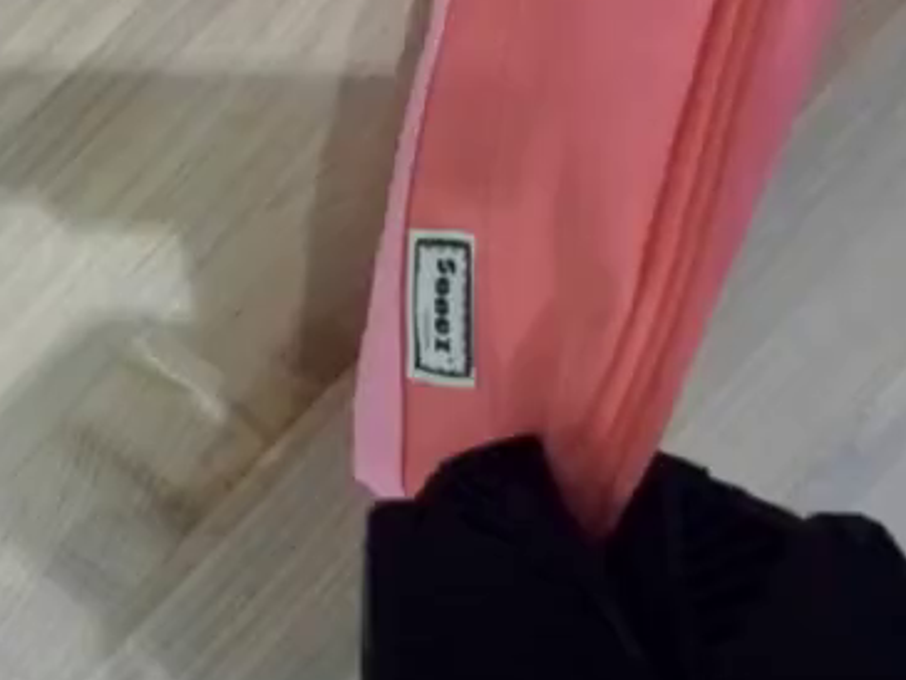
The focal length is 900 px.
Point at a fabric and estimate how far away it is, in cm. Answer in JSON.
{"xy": [616, 55], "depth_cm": 17.3}
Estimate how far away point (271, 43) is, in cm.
23.8
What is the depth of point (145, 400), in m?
0.246
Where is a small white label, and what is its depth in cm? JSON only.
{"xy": [440, 249], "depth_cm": 19.6}
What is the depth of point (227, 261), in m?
0.244
